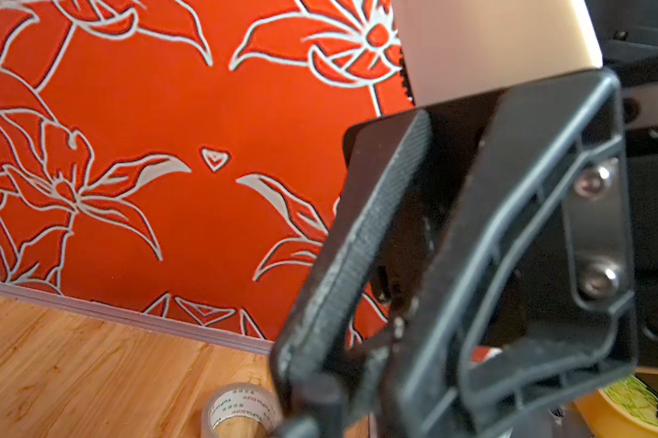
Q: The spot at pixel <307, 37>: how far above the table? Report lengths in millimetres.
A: ~430 millimetres
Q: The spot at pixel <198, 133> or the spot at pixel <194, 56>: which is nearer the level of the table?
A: the spot at pixel <198, 133>
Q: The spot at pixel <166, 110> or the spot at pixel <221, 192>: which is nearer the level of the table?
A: the spot at pixel <221, 192>
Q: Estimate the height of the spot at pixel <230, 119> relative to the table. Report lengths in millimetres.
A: ~310 millimetres
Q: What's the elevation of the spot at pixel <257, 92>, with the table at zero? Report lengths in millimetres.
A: ~353 millimetres
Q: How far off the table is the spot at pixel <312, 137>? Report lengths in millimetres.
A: ~308 millimetres
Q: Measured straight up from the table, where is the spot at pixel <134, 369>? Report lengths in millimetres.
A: ~0 millimetres
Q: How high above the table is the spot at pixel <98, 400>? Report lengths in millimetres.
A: ~0 millimetres
